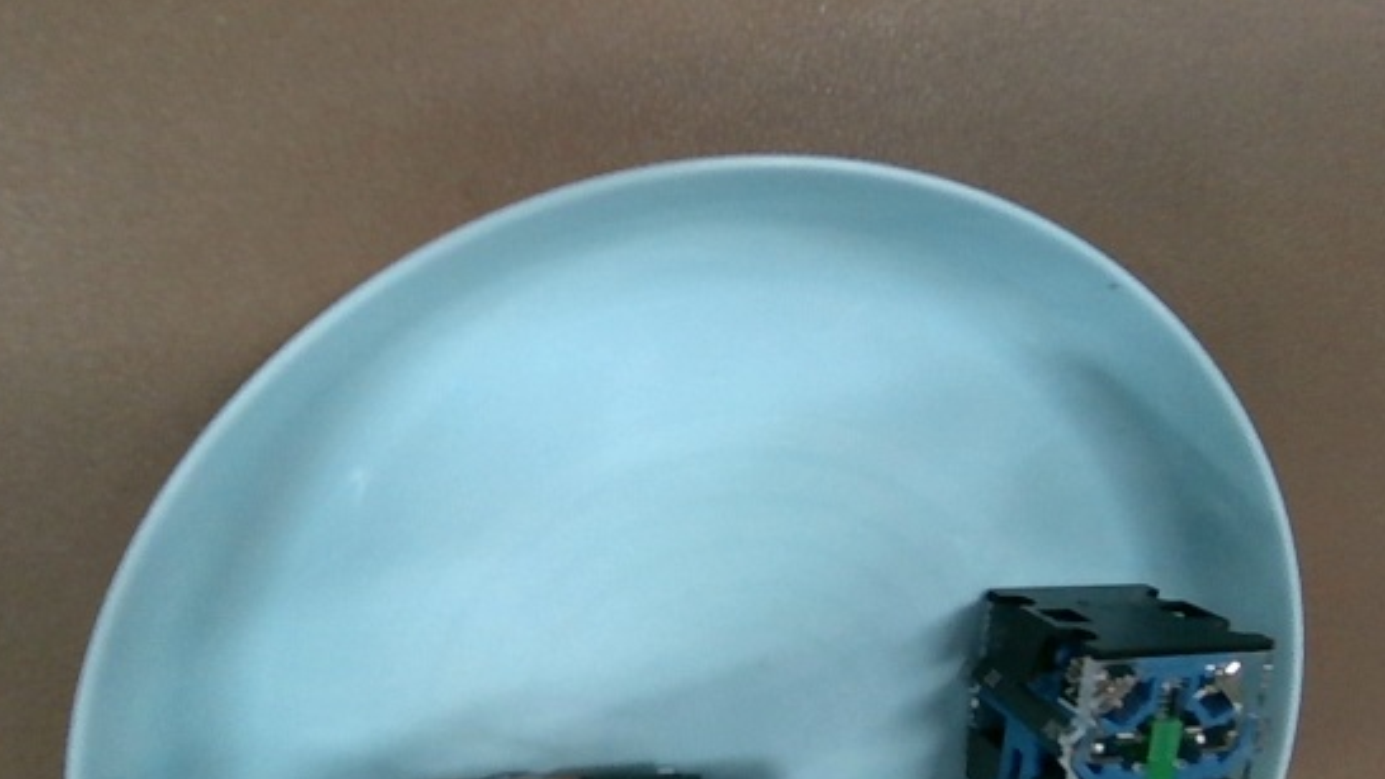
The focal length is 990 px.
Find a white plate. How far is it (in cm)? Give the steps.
Pixel: (653, 473)
Edge pixels: (102, 612), (1293, 555)
Size in the image = sqrt((1293 - 102)^2 + (612 - 555)^2) = 1192 px
Real size: about 16.8 cm
Depth = focal length * real size / size in the image = 990 * 16.8 / 1192 = 14.0 cm
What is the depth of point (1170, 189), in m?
0.153
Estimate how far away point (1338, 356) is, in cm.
16.9
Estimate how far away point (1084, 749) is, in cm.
14.1
